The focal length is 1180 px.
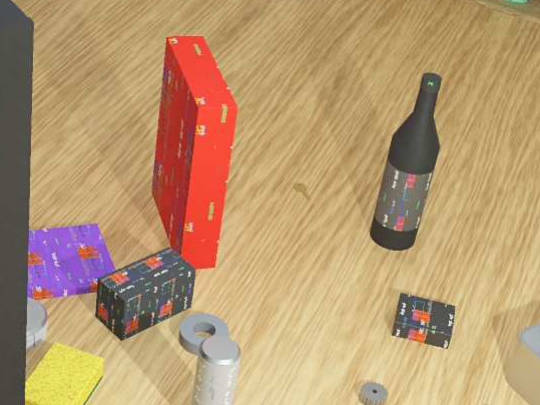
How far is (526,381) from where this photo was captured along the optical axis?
1660 millimetres

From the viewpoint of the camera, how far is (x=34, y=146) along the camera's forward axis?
2.013 metres

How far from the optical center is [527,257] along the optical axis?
1.952 meters

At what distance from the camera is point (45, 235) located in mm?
1805

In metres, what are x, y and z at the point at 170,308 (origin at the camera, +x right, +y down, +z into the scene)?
(-0.142, 0.152, 1.698)

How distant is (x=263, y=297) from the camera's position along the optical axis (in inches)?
69.92

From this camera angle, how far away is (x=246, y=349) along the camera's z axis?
66.07 inches

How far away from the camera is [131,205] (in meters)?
1.917

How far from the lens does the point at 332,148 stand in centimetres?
213.8

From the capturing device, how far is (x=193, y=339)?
1.652 meters

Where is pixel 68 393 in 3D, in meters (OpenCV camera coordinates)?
(-0.257, 0.244, 1.511)

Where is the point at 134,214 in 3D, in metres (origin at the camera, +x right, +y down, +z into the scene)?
(-0.217, 0.019, 1.899)
